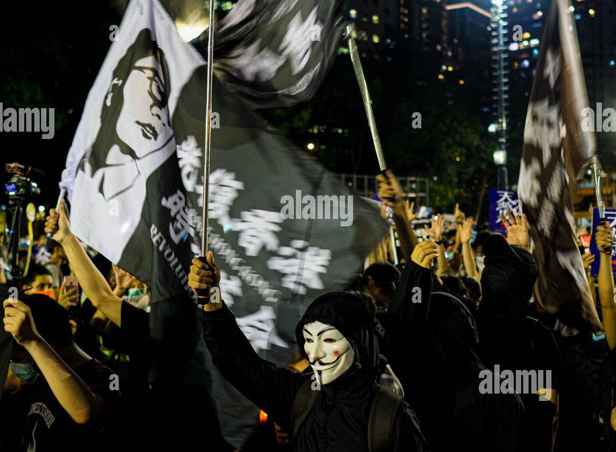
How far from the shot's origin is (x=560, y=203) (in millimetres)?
5506

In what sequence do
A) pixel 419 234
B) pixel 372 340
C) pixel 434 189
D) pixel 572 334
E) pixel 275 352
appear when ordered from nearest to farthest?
pixel 372 340, pixel 275 352, pixel 572 334, pixel 419 234, pixel 434 189

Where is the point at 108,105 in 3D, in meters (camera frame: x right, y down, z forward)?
(-1.20, -0.73, 5.15)

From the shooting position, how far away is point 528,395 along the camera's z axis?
4801 mm

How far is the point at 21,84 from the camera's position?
96.8 feet

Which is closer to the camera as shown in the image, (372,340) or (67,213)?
(372,340)

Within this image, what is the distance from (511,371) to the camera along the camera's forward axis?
15.3ft

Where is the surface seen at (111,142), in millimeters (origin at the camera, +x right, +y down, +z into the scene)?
(-1168, -495, 5083)

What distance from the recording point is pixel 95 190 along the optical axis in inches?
198

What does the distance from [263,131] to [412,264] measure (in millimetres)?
1273

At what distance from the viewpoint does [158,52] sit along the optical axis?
16.9 feet

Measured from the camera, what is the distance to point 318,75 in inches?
203

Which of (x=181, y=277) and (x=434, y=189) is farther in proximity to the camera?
(x=434, y=189)

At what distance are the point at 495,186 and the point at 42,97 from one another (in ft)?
74.6

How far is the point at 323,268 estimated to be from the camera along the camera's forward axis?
4453 mm

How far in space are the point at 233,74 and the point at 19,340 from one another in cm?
224

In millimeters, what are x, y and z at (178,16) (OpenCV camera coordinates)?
(-800, -1297, 5300)

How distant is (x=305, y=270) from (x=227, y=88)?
124 cm

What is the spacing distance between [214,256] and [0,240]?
52.4ft

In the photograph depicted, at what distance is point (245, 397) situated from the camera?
4.05 metres

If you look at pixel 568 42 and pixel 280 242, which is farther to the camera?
pixel 568 42

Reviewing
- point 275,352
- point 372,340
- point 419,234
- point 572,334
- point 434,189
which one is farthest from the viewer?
point 434,189

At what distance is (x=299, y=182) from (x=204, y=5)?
145cm
